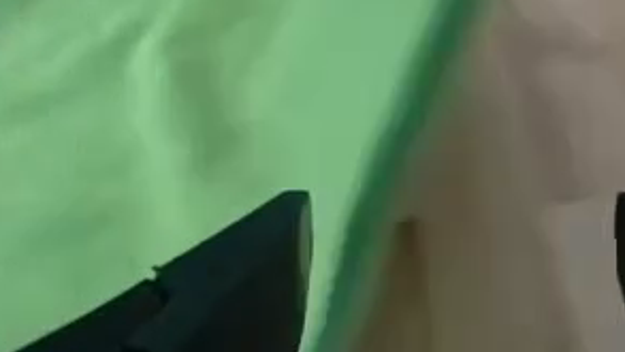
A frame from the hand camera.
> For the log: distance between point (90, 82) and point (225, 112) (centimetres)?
7.0 cm
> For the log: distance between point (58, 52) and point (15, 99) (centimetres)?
2.9 cm
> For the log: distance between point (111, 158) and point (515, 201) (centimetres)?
15.7 cm
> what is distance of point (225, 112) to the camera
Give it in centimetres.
28.2 cm
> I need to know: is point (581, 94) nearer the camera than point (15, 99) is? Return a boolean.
True
